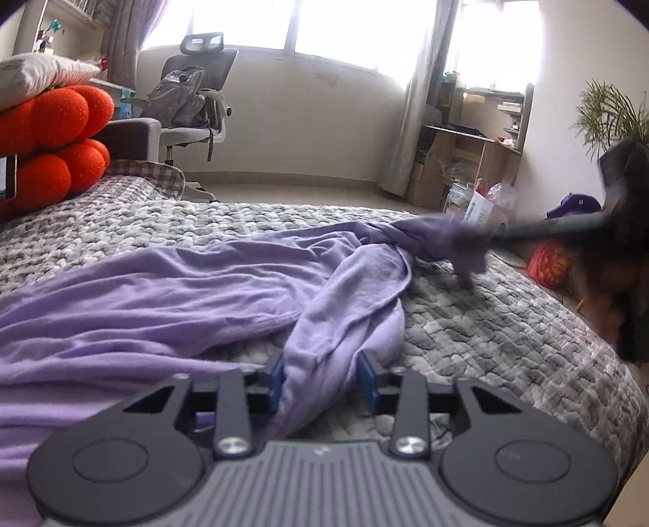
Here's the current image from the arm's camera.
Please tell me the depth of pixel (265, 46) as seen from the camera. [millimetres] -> 1718 mm
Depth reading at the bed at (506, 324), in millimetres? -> 239 mm
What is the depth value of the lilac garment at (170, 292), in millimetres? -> 188 mm
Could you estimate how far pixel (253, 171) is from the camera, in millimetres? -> 2168 mm
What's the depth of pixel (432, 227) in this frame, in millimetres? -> 289 mm
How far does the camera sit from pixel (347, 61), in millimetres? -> 1953 mm
